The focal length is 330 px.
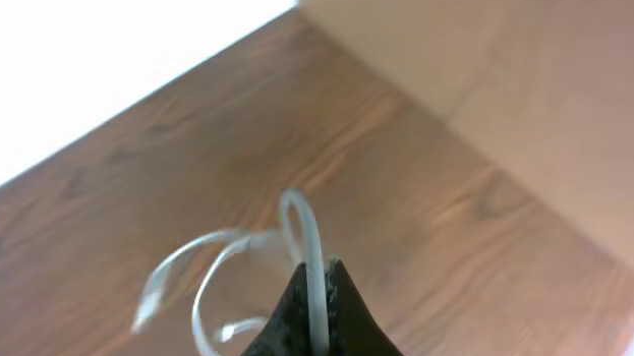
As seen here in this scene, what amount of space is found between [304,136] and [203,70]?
25.7 centimetres

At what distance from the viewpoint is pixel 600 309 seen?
18.46 inches

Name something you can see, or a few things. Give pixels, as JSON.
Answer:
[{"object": "white cable", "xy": [305, 227]}]

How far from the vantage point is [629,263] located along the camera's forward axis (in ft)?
1.60

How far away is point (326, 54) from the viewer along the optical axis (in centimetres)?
67.2

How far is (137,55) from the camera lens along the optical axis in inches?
21.59

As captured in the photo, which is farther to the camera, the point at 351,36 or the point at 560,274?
the point at 351,36

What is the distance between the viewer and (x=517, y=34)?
1.308ft

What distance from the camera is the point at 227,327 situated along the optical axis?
45.1cm

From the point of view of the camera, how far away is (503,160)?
54.5cm

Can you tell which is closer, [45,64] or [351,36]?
[45,64]

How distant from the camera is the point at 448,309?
46.5 centimetres

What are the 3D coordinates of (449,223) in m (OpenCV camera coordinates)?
(0.207, 0.071, 0.520)

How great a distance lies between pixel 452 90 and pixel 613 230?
30.2 cm

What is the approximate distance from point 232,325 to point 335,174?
27.5 centimetres

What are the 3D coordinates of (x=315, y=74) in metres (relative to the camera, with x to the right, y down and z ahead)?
(-0.002, -0.203, 0.648)

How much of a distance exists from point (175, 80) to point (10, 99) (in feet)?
0.82

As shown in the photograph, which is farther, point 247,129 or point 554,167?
point 247,129
